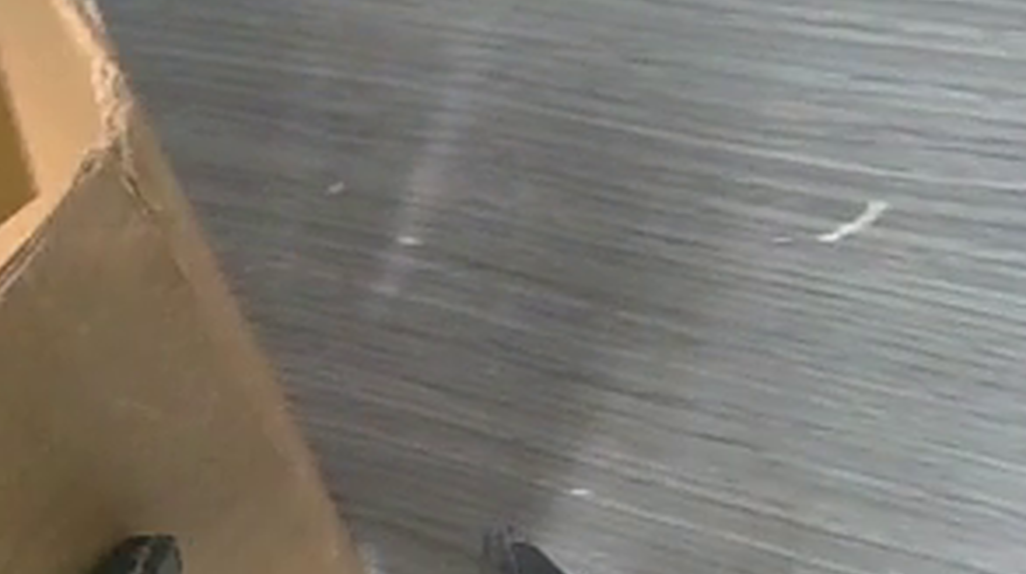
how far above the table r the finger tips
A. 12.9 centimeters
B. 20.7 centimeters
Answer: A
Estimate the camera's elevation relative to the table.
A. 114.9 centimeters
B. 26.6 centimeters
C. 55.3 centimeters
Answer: B
